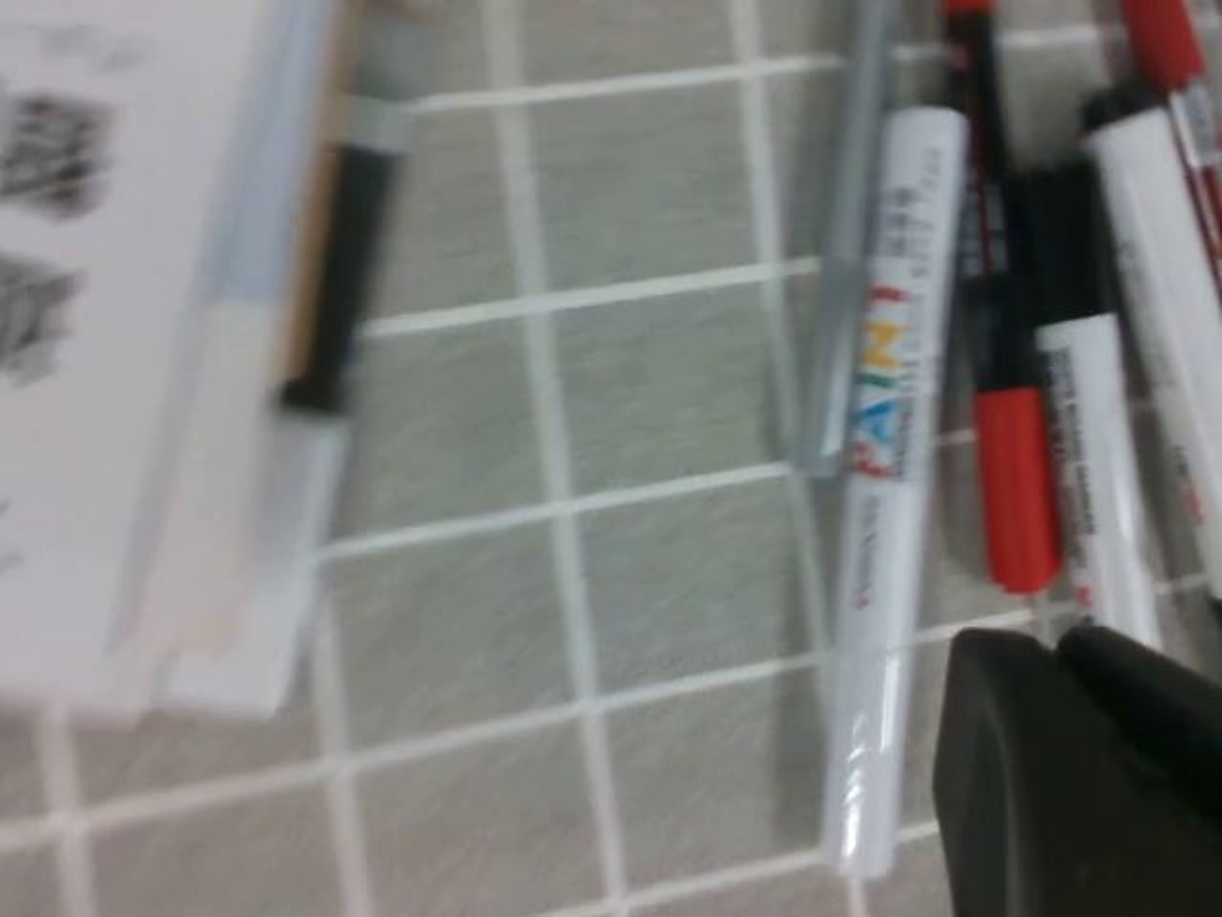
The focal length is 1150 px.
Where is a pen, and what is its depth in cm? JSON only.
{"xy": [1007, 409], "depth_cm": 22.8}
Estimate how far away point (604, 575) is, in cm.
22.5
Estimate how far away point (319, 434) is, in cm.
21.2
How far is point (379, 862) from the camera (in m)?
0.22
